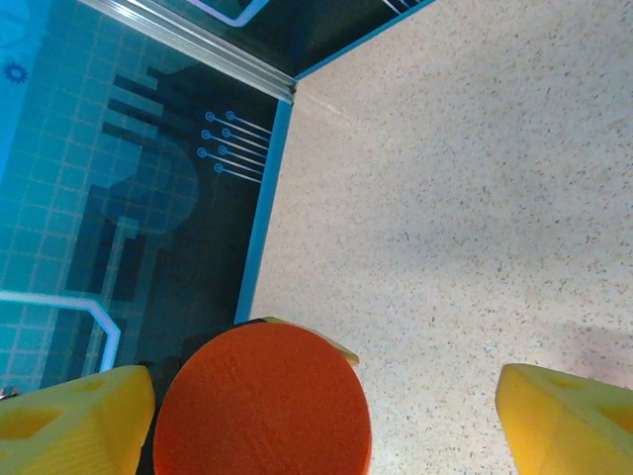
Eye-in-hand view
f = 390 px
Measured against the claw, the cap at column 262, row 401 lies left.
From the lens, the cap at column 262, row 401 is about nine centimetres away.
